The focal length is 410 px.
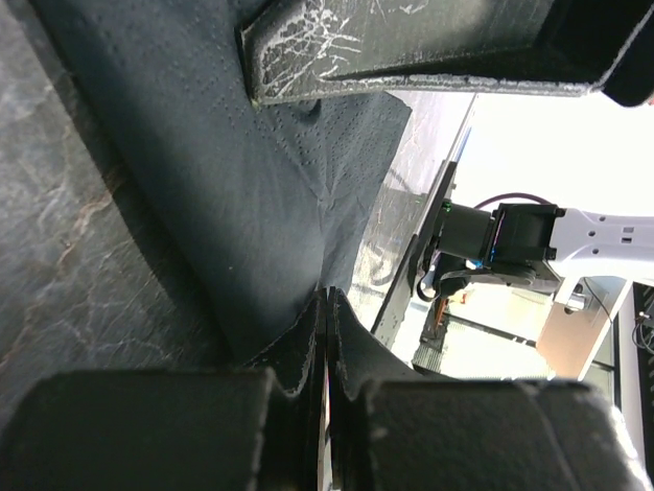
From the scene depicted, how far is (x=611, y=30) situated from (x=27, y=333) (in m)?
0.12

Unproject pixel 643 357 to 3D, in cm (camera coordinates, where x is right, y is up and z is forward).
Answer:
(290.1, -103.1, 369.0)

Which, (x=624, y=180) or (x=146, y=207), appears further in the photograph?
(x=624, y=180)

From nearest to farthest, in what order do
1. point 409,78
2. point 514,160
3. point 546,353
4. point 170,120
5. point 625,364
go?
point 170,120 < point 409,78 < point 514,160 < point 546,353 < point 625,364

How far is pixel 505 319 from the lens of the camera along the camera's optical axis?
4117 millimetres

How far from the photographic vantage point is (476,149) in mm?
759

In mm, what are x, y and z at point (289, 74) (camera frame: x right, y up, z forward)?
(-7, 32, 77)

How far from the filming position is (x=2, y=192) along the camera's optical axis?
0.05 meters

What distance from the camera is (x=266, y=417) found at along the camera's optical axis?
0.04m

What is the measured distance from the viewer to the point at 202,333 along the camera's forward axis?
0.336ft

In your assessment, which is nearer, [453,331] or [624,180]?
[624,180]

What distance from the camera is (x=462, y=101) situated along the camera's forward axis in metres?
0.49

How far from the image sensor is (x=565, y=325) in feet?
3.55

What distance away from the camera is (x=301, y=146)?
0.11 m

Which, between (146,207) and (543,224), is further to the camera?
(543,224)

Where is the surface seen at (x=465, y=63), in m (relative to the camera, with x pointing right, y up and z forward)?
(0.030, 0.040, 0.088)

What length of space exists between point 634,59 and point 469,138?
2.179ft

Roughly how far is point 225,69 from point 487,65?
0.184 feet

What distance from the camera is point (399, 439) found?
0.03 m

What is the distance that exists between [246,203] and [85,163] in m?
0.03

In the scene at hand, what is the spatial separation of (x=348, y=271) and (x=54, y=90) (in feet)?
0.50

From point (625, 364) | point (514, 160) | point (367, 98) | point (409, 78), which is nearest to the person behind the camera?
point (409, 78)

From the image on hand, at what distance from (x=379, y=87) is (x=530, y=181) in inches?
29.71
